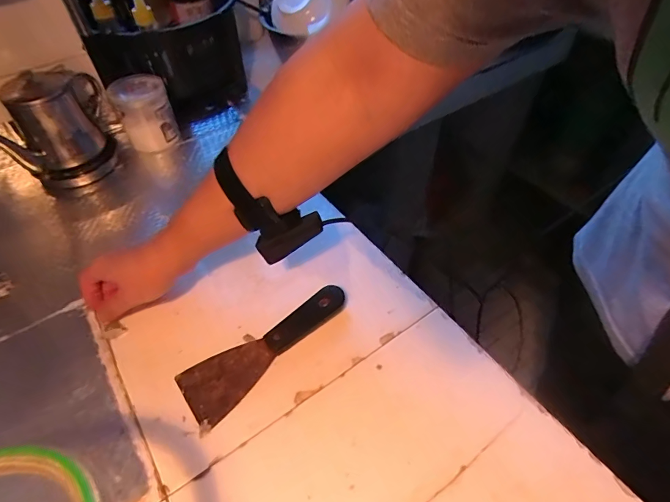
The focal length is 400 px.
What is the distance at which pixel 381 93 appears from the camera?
28.7 cm

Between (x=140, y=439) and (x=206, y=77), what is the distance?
0.637 m

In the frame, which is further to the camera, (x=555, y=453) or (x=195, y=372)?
(x=195, y=372)

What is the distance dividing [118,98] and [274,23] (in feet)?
1.129

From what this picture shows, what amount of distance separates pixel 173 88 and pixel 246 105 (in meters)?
0.130

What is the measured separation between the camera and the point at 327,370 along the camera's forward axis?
1.396ft

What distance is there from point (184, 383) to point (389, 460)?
0.217 m

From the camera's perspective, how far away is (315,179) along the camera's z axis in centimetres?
34.8

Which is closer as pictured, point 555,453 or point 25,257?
point 555,453

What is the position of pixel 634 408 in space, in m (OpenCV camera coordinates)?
(0.329, 0.173, 0.441)

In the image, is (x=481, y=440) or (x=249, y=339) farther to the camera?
(x=249, y=339)

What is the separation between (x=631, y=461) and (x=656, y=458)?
2.2cm

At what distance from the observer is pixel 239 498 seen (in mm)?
352

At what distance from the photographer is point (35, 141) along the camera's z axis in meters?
0.579

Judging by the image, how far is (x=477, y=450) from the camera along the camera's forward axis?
0.373 meters

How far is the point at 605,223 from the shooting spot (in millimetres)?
478

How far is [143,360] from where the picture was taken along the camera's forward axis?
433 mm

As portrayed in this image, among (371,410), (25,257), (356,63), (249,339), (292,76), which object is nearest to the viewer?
(356,63)

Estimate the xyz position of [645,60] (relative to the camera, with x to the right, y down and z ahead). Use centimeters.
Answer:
(16.7, -10.2, 21.6)

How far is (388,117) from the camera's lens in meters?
0.302

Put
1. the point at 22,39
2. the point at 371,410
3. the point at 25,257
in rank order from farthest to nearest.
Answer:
the point at 22,39 > the point at 25,257 > the point at 371,410

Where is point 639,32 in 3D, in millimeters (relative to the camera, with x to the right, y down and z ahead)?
(161, -115, 212)

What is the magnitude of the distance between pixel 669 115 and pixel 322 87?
0.214 meters
